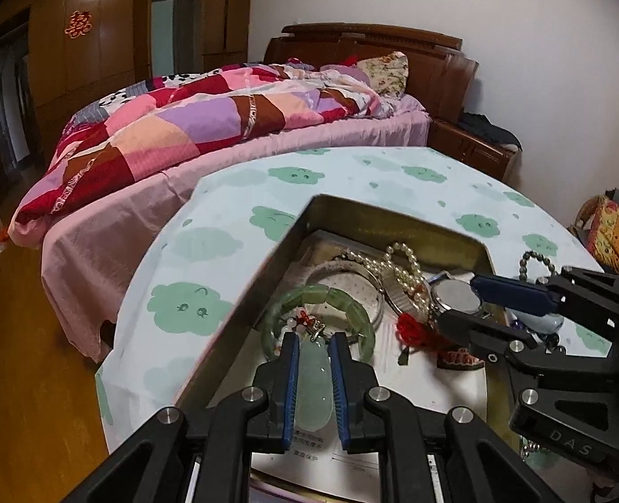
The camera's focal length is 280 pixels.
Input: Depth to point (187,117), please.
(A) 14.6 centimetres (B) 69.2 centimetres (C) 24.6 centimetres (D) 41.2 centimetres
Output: (B)
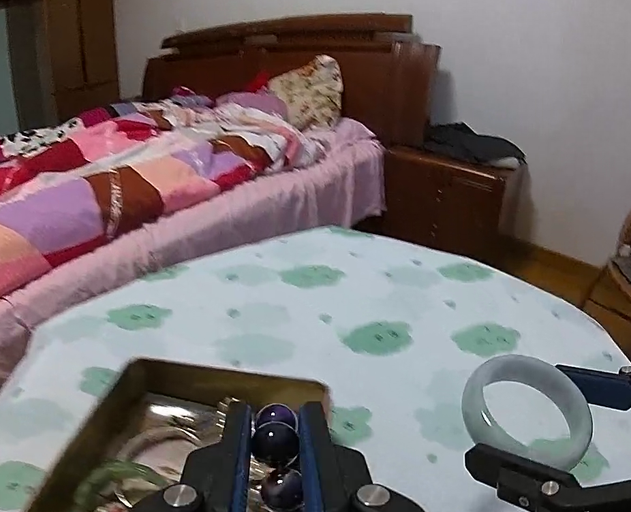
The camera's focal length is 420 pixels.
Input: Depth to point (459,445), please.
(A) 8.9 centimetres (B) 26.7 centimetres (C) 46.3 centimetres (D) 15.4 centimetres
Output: (B)
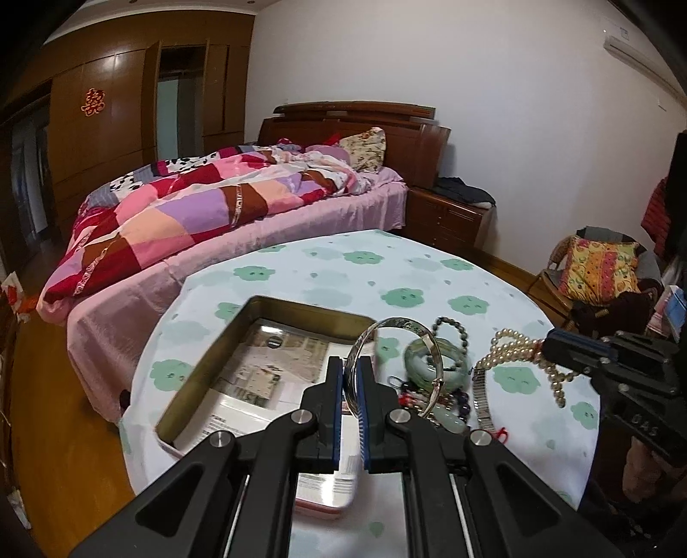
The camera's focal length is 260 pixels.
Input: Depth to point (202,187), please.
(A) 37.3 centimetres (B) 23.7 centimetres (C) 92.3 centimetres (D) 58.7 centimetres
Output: (C)
